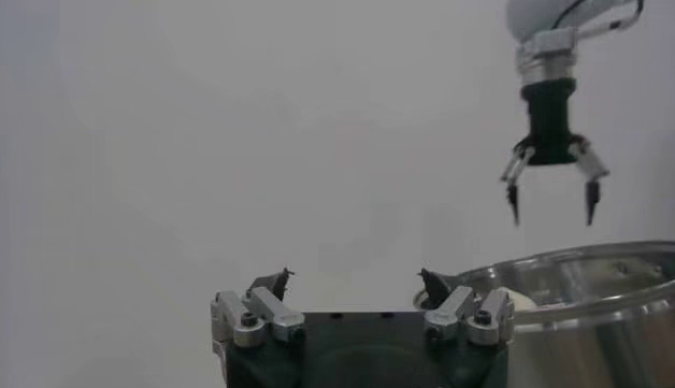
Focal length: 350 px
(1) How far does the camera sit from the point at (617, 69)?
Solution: 78.7 cm
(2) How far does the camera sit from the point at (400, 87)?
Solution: 65.1 cm
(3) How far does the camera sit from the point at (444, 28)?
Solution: 65.9 cm
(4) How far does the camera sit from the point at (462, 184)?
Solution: 69.0 cm
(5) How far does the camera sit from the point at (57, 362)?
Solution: 56.6 cm
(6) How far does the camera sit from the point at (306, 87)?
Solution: 62.6 cm
